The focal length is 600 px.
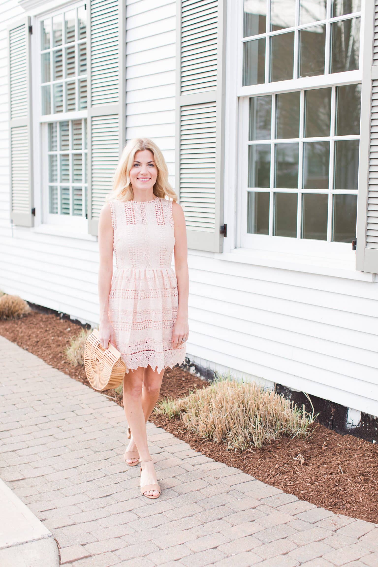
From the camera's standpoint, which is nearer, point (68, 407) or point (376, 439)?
point (376, 439)

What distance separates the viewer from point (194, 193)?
494 centimetres

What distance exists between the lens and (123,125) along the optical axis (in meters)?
5.84

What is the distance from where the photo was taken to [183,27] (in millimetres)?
4902

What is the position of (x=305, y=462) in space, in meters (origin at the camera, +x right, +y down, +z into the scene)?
(0.69, 1.07, 3.59)

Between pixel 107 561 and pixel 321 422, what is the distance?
1952 mm

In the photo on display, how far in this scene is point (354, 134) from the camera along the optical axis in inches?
207

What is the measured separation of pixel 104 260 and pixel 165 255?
0.33 meters

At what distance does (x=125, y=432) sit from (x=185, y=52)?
9.87 feet

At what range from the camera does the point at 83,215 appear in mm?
6887

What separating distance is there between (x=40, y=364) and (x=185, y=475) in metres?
2.71

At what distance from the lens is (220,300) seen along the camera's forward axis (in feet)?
16.0

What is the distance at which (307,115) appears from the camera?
16.8 feet

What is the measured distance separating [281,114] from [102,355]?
275cm

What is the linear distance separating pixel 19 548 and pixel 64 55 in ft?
18.8

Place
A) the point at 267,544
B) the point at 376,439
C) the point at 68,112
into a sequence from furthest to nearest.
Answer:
the point at 68,112, the point at 376,439, the point at 267,544

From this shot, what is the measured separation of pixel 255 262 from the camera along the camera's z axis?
441cm

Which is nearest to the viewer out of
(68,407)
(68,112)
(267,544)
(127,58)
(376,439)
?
(267,544)

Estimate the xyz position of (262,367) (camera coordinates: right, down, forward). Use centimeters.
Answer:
(55, 63, 451)

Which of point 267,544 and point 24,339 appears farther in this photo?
point 24,339

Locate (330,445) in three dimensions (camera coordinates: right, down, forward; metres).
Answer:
(0.89, 1.02, 3.81)

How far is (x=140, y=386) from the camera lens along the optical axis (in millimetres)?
3297

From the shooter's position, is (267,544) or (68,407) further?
(68,407)
